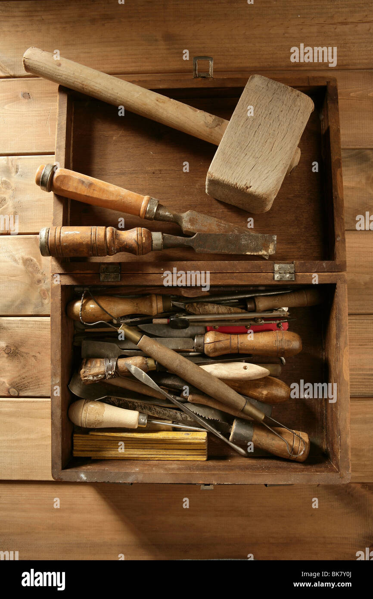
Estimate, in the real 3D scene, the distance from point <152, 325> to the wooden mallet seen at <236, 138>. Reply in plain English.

Taking depth into account, point <152, 325> and the wooden mallet seen at <236, 138> are 24.0 centimetres apart.

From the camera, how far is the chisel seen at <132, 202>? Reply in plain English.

From the viewpoint of this photo, the chisel seen at <132, 202> is 59.6 centimetres away.

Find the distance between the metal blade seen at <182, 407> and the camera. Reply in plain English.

The depth of the metal blade seen at <182, 407> is 60.9 centimetres.

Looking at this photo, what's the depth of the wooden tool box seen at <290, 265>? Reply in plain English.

Measured from the camera, the wooden tool box seen at <290, 265> is 60.1 centimetres away.

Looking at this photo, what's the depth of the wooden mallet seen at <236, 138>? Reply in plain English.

The range from the camera to the wooden mallet seen at <236, 138> is 59.9 centimetres.

